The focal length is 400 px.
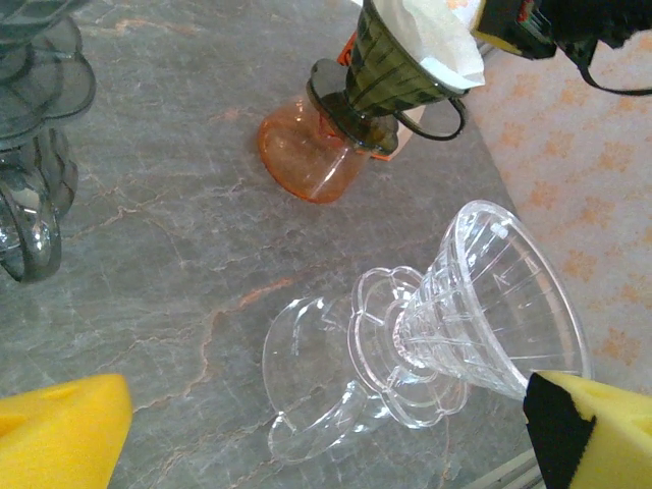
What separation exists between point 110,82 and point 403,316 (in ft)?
0.920

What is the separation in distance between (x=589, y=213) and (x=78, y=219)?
75.0 centimetres

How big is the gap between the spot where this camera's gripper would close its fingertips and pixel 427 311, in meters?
0.109

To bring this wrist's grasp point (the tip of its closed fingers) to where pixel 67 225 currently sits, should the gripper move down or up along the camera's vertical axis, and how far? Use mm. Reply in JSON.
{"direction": "up", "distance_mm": 47}

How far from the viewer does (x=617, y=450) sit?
6.5 cm

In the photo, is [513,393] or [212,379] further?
[212,379]

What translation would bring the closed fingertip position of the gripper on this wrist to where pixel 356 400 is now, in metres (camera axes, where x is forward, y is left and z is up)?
(0.196, -0.024, -0.078)

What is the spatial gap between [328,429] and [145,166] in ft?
0.771

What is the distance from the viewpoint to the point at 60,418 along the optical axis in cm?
7.2

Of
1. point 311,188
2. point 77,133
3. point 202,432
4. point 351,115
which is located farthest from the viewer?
point 311,188

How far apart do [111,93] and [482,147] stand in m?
0.650

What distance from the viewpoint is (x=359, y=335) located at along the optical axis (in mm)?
217

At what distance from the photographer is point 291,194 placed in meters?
0.377

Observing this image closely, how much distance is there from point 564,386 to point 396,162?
46.9cm

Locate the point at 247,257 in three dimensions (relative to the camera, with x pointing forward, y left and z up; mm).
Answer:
(316, 58, -9)

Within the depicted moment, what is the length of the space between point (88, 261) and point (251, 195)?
14.2cm

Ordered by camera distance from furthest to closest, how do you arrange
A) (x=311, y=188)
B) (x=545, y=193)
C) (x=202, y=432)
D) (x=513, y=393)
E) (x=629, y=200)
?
(x=545, y=193) > (x=629, y=200) > (x=311, y=188) > (x=202, y=432) > (x=513, y=393)

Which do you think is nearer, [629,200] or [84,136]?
[84,136]

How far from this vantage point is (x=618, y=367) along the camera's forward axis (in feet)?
2.082

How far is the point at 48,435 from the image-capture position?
0.226ft

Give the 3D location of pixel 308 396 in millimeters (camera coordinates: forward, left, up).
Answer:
(293, 9, -111)

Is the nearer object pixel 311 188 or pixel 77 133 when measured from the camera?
pixel 77 133

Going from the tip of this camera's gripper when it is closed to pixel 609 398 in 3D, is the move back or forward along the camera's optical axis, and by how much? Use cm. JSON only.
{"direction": "back", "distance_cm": 1.8}

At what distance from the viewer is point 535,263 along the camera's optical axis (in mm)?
227

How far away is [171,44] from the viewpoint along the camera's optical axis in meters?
0.367

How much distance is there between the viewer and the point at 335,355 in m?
0.326

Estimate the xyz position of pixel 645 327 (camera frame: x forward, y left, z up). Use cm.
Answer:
(61.3, -50.1, -12.7)
